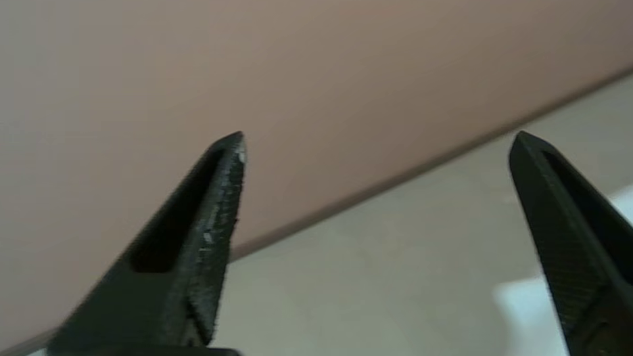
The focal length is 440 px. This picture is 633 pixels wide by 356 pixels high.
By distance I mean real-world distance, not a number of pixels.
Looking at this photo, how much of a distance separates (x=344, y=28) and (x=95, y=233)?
657 mm

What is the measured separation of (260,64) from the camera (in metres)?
0.836

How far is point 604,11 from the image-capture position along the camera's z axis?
117.9 centimetres

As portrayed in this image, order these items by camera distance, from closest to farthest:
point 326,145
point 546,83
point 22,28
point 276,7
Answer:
point 22,28, point 276,7, point 326,145, point 546,83

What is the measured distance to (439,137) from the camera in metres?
1.217

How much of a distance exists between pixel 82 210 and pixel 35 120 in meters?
0.218

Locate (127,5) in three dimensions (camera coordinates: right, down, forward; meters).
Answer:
(-0.287, -0.263, 0.671)

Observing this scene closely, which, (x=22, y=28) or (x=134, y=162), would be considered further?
(x=134, y=162)

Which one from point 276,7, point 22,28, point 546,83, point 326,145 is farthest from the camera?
point 546,83

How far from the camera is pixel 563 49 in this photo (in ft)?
3.954

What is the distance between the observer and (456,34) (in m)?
1.000

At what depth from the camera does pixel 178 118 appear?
837mm

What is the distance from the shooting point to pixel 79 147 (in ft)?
2.586

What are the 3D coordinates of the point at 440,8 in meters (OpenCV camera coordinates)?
(0.269, -0.369, 0.930)

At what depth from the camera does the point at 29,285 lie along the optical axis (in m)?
0.947

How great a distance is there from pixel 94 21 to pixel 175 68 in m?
0.142

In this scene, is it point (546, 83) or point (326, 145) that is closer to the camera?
point (326, 145)

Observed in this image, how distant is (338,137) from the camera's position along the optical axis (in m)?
1.051

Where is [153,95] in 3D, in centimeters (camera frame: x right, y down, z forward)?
(-28.6, -14.6, 78.4)

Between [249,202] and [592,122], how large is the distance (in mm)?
1080

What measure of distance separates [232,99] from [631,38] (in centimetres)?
127.9

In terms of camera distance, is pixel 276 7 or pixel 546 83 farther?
pixel 546 83

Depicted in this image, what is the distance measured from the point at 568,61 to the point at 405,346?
94.5 cm
